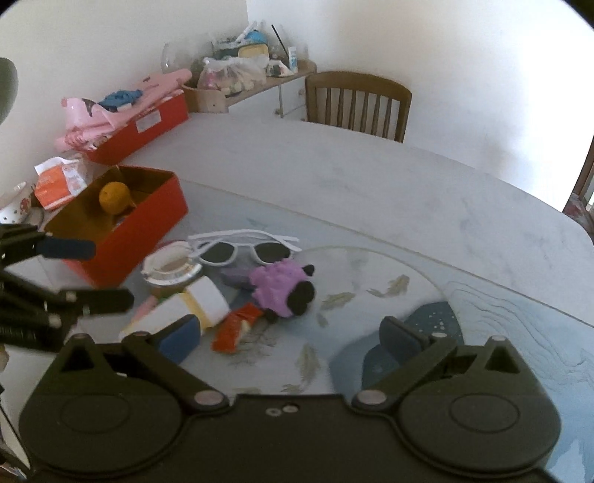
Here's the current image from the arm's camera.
If you counted objects on each side of the photo's vertical midline, which side's count, right or left, would include the white-lidded jar?
left
To slide the orange-and-white packet at <57, 182> away from the white-lidded jar, which way should I push it, right or left, from the camera's view?
left
With x increasing rightward in the image, would sorting the list [the orange-and-white packet at <57, 182>, the purple plush toy] by descending x leave it unchanged?
no
Which way should the red tin box at <148, 222> slide to get farther from the centre of the photo, right or left?
left
If the picture were flipped upside down, would the white-lidded jar be below the orange-and-white packet at <57, 182>?
no
